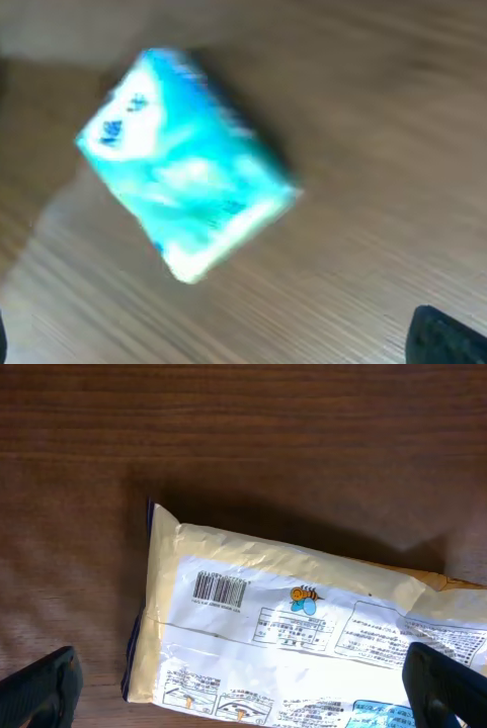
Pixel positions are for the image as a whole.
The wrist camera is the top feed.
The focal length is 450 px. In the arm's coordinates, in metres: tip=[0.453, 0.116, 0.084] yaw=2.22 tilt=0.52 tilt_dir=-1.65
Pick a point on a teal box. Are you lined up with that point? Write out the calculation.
Teal box: at (187, 182)
Going straight down, the gripper lands at: (295, 233)
Gap right in the picture ≈ -0.036 m
Gap up in the picture ≈ 0.021 m
Picture right, in the arm's axes = (cos(yaw), sin(yaw)) = (cos(2.22), sin(2.22)) = (-0.605, 0.797)
Picture up, in the arm's axes = (-sin(yaw), cos(yaw)) = (-0.797, -0.605)
Move = gap right × picture right + gap up × picture up = -0.036 × (-0.605, 0.797) + 0.021 × (-0.797, -0.605) = (0.005, -0.041) m
Target = tip + move = (0.453, 0.116) + (0.005, -0.041) = (0.458, 0.075) m
Distance to move = √(0.005² + (-0.041)²) = 0.041 m
Lined up (within 0.02 m)? 0.041 ≥ 0.02, so no
